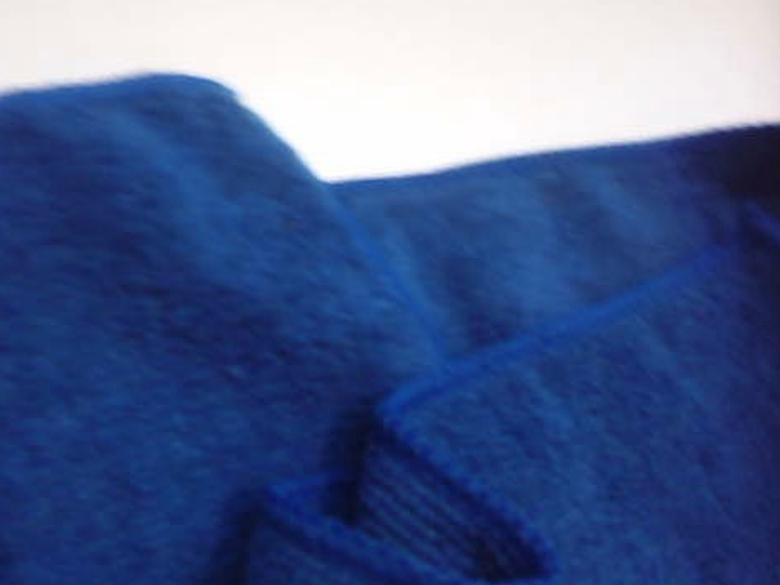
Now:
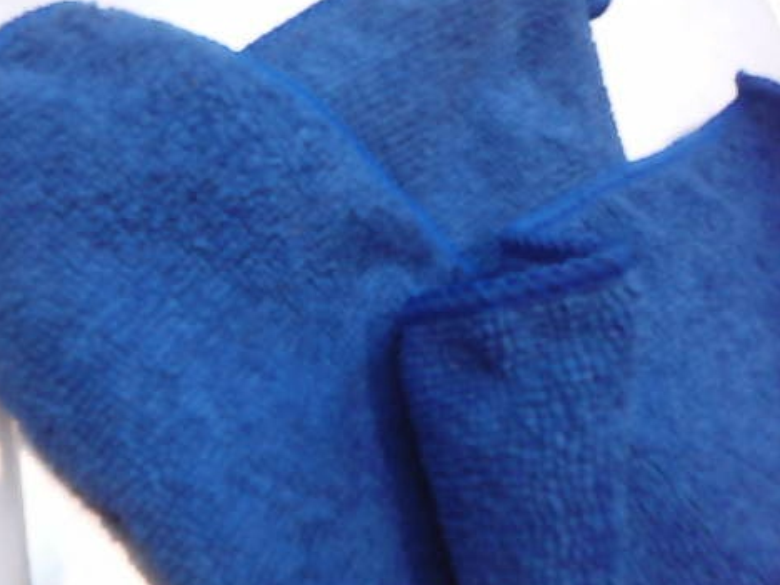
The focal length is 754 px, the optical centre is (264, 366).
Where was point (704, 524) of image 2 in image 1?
out of view
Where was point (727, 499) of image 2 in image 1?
out of view
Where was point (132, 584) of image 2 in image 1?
out of view
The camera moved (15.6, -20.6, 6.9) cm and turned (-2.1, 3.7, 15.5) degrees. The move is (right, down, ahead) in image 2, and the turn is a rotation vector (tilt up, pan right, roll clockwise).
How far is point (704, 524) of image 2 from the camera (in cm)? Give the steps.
Same point in image 1: out of view, so can't triangulate
Estimated depth ~ 13.4 cm
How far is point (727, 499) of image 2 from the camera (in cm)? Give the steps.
Same point in image 1: out of view, so can't triangulate
Estimated depth ~ 13.6 cm
